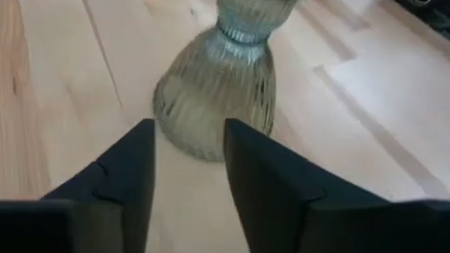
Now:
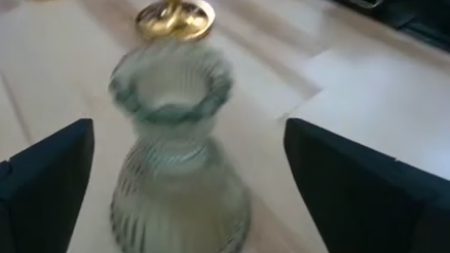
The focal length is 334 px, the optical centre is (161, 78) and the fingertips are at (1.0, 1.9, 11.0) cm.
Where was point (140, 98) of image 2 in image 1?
out of view
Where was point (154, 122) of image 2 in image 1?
out of view
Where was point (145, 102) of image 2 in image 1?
out of view
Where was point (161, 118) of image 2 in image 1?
out of view
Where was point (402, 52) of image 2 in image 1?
[436, 50]
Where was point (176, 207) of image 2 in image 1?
[216, 93]
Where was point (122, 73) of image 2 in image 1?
out of view
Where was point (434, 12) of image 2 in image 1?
out of view
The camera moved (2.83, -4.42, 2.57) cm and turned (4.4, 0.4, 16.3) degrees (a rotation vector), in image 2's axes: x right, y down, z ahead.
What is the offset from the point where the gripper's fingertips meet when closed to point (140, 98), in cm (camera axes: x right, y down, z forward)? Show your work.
In image 1: out of view, so can't triangulate
Depth by eye ≈ 10.0 cm
Right of the camera = (x − centre x) × depth / focal length = (140 − 161) × 10.0 / 334 = -0.6 cm
Down from the camera = (y − centre y) × depth / focal length = (98 − 78) × 10.0 / 334 = 0.6 cm
Offset = (right, down, depth) − fingertips = (-0.6, 0.6, 10.0) − (1.0, 1.9, 11.0) = (-1.6, -1.3, -1.0) cm
Between the fingers? maybe
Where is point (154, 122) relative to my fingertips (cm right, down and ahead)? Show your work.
In image 1: out of view, so can't triangulate
Depth by eye ≈ 9.8 cm
Right of the camera = (x − centre x) × depth / focal length = (154 − 161) × 9.8 / 334 = -0.2 cm
Down from the camera = (y − centre y) × depth / focal length = (122 − 78) × 9.8 / 334 = 1.3 cm
Offset = (right, down, depth) − fingertips = (-0.2, 1.3, 9.8) − (1.0, 1.9, 11.0) = (-1.2, -0.6, -1.2) cm
Between the fingers? yes
